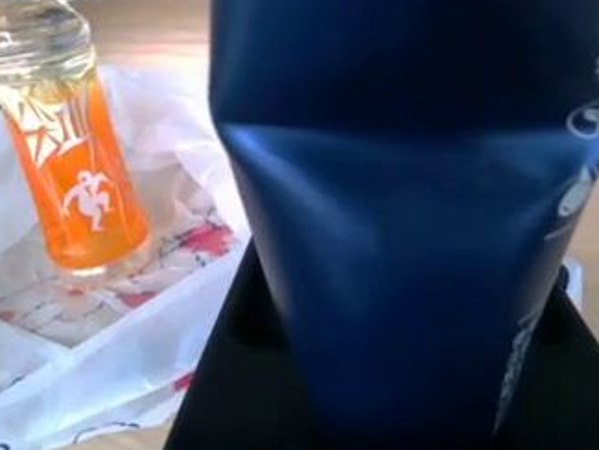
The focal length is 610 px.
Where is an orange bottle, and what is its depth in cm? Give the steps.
Position in the image: (32, 48)
Endpoints: (4, 113), (95, 77)
Size in pixels = √((95 - 4)² + (113 - 77)²) = 98 px
Physical size ≈ 5.7 cm
Distance = focal length · physical size / size in pixels = 610 · 5.7 / 98 = 35.5 cm
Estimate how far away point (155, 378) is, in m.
0.297
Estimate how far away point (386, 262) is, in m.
0.053
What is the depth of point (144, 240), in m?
0.430
